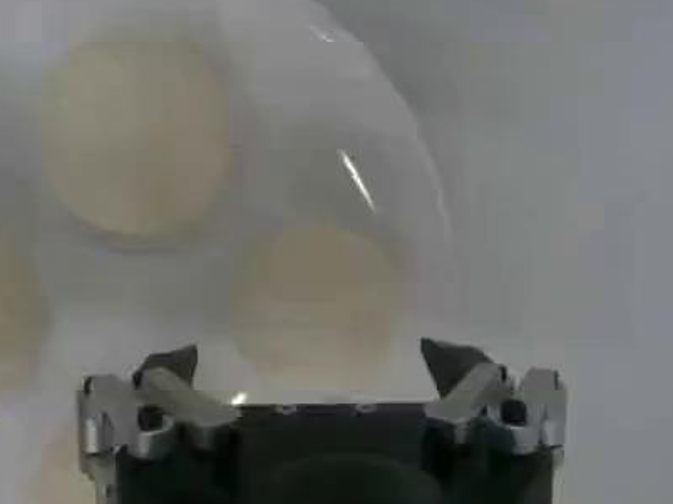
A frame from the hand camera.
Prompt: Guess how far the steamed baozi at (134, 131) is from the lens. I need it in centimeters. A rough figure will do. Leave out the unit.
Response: 23

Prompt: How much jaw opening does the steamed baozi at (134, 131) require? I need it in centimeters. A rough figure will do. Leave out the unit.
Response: 7

